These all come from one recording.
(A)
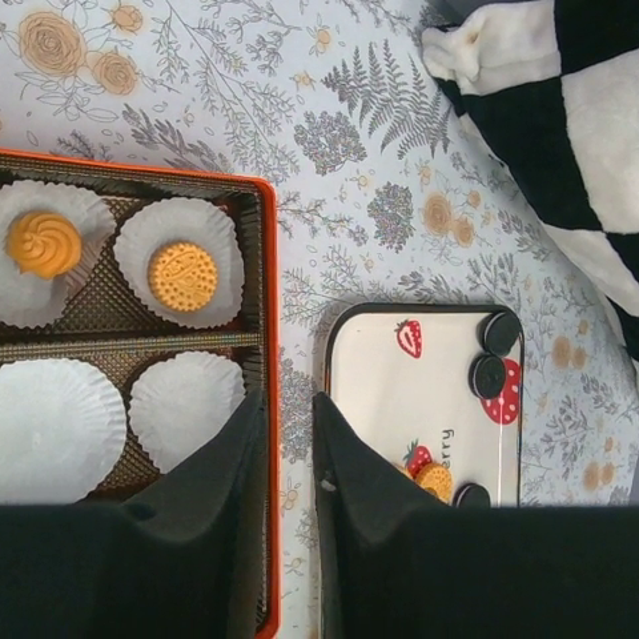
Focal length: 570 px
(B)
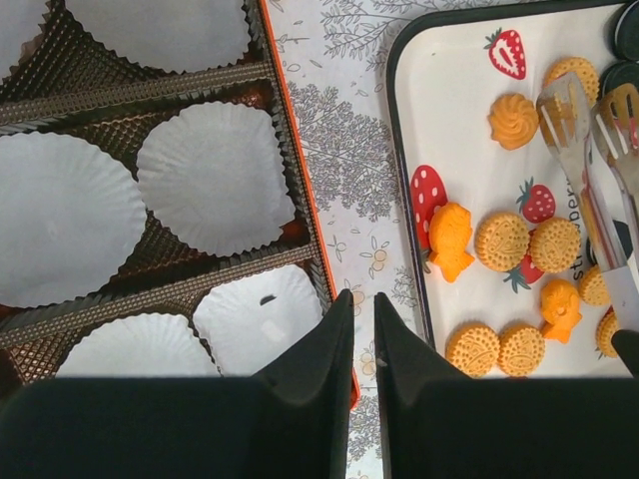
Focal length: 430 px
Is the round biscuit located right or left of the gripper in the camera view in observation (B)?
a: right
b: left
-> a
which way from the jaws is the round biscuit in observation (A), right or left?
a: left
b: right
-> a
